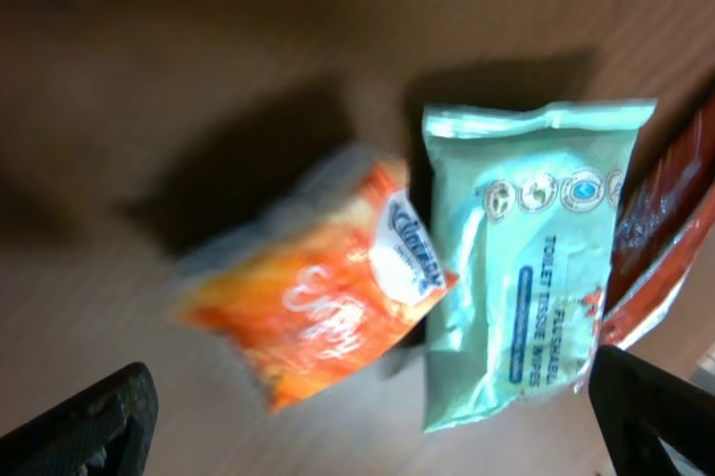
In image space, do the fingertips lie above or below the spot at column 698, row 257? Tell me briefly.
The fingertips appear below the spot at column 698, row 257 in the image.

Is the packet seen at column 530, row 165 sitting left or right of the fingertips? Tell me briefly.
Pretty sure it's right.

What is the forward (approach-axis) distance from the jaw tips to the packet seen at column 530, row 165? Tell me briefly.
I'd say 0.07 metres.

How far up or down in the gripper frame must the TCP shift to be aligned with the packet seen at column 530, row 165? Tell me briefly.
Estimate: 0.03 metres up.

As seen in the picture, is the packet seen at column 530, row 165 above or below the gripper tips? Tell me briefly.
In the picture, the packet seen at column 530, row 165 is above the gripper tips.

